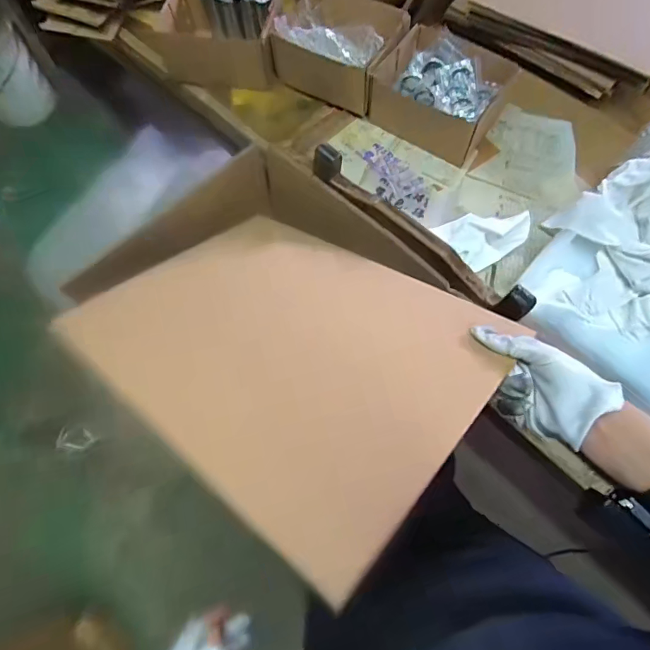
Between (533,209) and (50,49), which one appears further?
(50,49)

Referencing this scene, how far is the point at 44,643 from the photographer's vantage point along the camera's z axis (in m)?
0.979

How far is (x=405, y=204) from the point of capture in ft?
2.325

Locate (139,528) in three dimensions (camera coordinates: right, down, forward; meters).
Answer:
(-0.559, 0.614, 1.273)

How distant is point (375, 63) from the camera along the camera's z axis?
2.227 ft

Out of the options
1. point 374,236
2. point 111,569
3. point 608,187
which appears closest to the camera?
point 374,236

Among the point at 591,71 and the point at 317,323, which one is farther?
the point at 591,71

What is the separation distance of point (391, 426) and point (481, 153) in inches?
19.31

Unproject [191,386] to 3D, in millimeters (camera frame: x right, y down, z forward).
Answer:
(-197, 91, 626)

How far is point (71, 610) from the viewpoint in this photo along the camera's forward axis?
1.080 metres

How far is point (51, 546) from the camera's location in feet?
3.690

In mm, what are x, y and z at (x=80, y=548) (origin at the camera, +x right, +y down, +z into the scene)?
(-677, 619, 1169)

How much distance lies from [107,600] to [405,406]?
3.550ft

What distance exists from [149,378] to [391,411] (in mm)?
345

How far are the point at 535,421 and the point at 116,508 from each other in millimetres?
1290

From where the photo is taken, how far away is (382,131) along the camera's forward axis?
0.757 metres

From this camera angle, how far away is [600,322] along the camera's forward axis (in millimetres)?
610

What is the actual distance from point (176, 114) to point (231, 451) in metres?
1.158

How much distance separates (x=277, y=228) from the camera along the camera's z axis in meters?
0.631

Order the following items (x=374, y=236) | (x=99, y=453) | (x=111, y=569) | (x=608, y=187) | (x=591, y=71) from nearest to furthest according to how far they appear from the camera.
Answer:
1. (x=374, y=236)
2. (x=608, y=187)
3. (x=591, y=71)
4. (x=111, y=569)
5. (x=99, y=453)

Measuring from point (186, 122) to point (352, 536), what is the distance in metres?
1.273

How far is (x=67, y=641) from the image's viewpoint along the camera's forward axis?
3.314 feet

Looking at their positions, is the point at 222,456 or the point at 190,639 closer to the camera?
the point at 190,639
